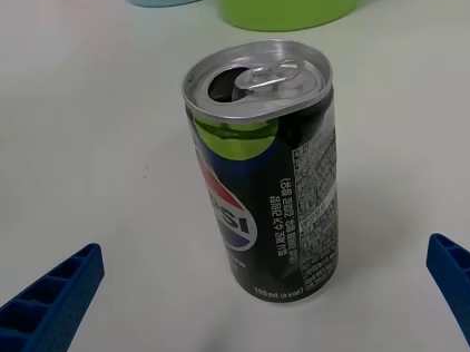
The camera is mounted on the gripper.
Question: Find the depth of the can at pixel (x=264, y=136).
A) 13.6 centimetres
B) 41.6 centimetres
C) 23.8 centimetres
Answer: A)

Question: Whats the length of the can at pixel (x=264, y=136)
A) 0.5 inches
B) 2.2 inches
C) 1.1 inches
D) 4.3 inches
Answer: D)

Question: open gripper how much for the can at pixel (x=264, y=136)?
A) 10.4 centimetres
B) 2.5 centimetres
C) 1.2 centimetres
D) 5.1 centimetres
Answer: D)

